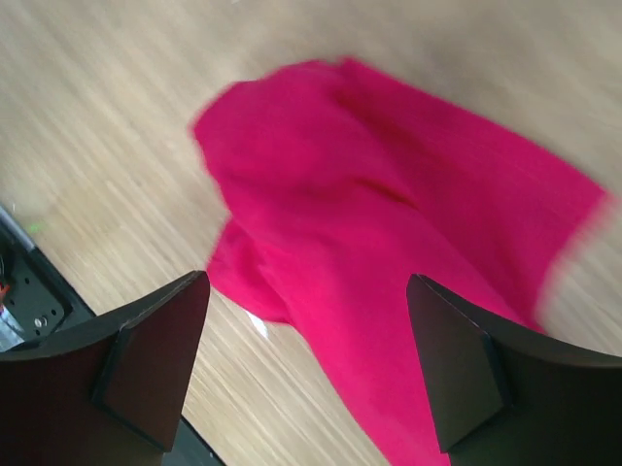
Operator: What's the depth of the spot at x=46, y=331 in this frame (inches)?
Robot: 14.7 inches.
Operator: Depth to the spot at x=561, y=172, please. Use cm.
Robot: 19.7 centimetres.
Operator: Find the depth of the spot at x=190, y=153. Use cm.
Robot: 27.2 centimetres.
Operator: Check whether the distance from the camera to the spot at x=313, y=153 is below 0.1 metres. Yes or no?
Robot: No.
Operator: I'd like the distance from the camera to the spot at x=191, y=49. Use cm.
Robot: 24.9 centimetres.
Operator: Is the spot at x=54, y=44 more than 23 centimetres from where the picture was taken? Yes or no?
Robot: Yes.
